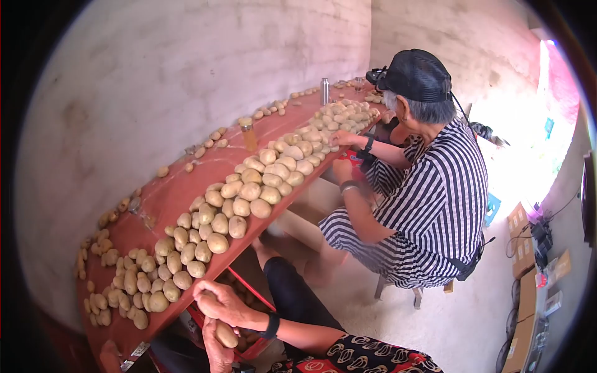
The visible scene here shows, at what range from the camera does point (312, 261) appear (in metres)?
0.86

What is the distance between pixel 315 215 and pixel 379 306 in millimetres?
626

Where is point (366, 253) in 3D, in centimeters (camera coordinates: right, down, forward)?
(18.8, 16.5, 54.9)

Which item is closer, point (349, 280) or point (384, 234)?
point (384, 234)

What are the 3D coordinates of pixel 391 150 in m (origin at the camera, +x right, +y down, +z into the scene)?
(0.370, -0.209, 0.739)

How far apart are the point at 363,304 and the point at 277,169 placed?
716 mm

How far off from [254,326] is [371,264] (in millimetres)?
421

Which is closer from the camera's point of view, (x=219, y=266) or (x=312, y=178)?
(x=219, y=266)

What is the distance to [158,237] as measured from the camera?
56.4 centimetres

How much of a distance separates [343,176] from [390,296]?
639 mm

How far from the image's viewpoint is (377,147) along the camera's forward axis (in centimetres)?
74.2

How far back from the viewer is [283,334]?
0.29 m

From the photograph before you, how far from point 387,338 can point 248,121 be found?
4.029 feet

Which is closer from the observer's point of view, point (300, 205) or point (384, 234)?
point (384, 234)

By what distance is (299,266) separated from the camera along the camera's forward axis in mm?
871

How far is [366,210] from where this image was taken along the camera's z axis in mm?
521

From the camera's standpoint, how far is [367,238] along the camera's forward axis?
20.57 inches

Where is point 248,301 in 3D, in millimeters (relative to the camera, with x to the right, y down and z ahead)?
(-259, 471, 763)

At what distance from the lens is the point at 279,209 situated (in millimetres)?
665

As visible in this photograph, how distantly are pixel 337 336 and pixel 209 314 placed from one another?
24.4 centimetres

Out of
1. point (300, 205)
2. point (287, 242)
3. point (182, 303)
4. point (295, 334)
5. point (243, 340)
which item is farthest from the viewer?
point (300, 205)

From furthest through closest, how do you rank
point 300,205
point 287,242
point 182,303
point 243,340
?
point 300,205
point 287,242
point 243,340
point 182,303

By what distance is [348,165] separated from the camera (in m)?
0.64
